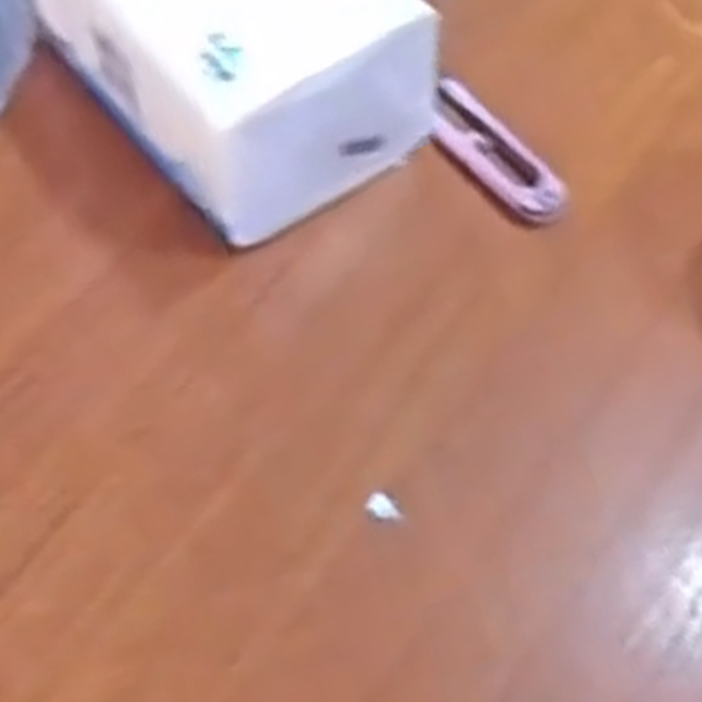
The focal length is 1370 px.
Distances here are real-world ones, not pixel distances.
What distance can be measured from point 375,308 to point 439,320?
0.021m

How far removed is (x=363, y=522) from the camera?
16.53 inches

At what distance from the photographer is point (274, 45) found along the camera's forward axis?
0.422 meters

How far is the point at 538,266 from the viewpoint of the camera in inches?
18.33

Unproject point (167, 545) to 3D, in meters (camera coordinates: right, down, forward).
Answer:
(-0.055, 0.057, 0.416)

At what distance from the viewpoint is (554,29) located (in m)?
0.524

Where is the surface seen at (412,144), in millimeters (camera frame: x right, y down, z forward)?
(22, -73, 477)

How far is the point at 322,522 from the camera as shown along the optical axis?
0.420 m

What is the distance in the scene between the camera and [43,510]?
16.49 inches

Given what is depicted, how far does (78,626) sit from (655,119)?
0.269 meters

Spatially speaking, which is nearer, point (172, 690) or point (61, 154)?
point (172, 690)

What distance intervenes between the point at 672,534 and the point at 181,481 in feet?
0.494

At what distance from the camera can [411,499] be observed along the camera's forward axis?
42.3cm

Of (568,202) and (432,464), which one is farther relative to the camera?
(568,202)

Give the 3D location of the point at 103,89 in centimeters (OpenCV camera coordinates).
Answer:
(-8.7, -9.2, 47.7)

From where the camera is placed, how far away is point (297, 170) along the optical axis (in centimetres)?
44.8

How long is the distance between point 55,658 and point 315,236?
0.160m

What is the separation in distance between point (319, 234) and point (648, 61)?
0.152 m

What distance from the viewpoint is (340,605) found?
0.408 metres

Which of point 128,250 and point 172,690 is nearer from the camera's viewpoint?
point 172,690

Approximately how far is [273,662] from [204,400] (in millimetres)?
85
